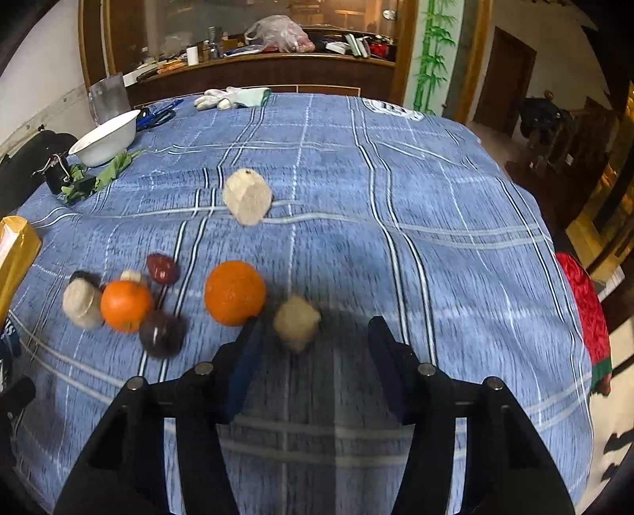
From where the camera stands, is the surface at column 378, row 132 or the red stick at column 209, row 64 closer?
Can't see any red stick.
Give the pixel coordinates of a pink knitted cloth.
Not in view.
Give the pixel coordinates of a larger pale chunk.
column 248, row 197
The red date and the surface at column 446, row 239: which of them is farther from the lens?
The surface at column 446, row 239.
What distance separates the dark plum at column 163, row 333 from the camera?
10.6 centimetres.
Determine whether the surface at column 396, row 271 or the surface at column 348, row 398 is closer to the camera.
The surface at column 348, row 398.
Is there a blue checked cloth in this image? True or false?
True.
